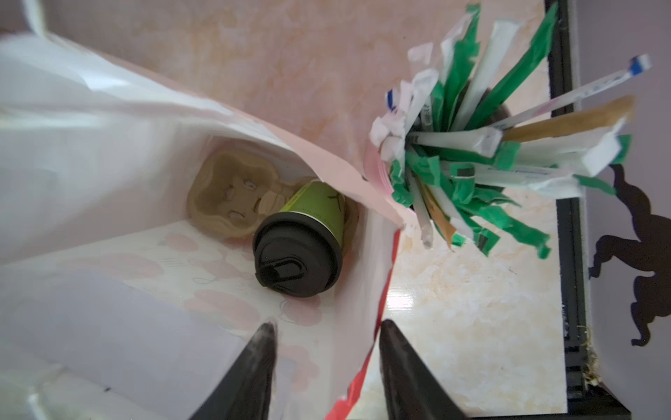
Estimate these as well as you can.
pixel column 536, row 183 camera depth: 12.9 cm
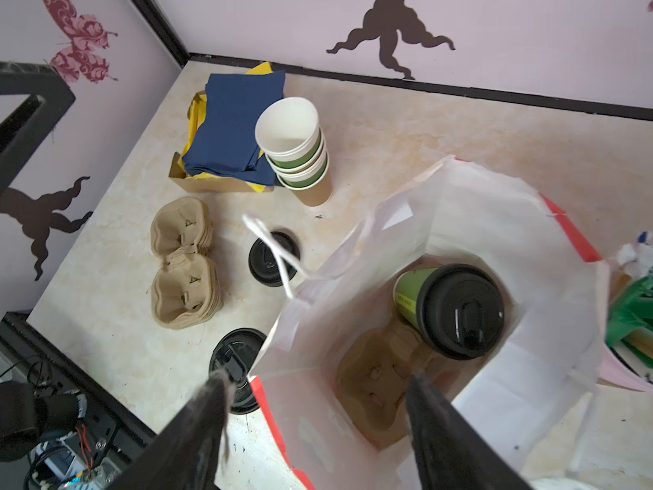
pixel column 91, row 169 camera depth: 64.8 cm
